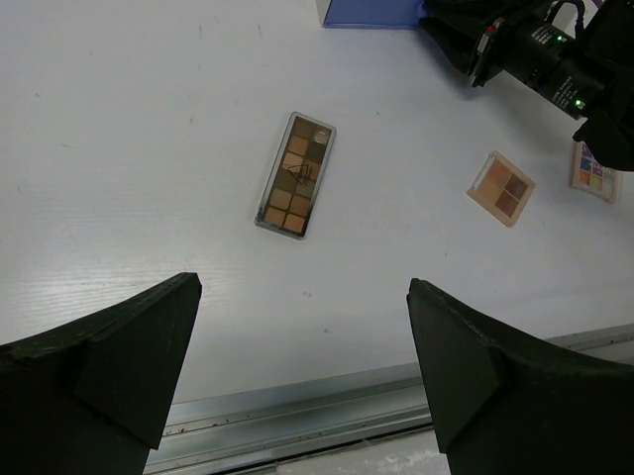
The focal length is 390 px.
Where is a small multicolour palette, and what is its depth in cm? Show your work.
Position in the image: (289, 197)
Edges: (273, 167), (320, 183)
Span in the image = sqrt((320 - 273)^2 + (183 - 167)^2) = 50 px
Physical span: about 5.1 cm
Distance = focal length * physical span / span in the image = 390 * 5.1 / 50 = 39.8 cm
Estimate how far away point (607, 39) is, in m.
0.333
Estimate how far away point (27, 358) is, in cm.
6.6
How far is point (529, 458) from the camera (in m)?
0.070
